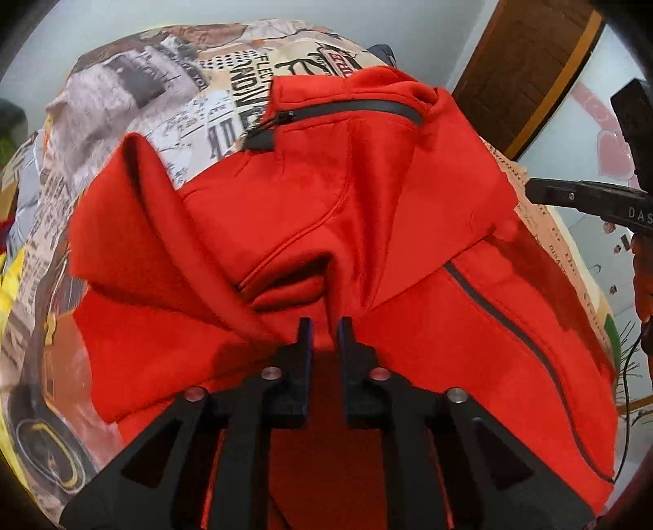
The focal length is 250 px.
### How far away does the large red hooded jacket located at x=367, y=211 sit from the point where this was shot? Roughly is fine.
Close to 13 cm.

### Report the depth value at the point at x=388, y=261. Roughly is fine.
I'd say 15 cm.

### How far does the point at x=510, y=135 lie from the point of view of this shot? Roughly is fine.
It's 127 cm away.

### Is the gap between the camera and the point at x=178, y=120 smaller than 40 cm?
Yes

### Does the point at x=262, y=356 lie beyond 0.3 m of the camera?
No

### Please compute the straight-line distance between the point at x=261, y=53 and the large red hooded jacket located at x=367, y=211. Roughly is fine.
They're about 43 cm apart.

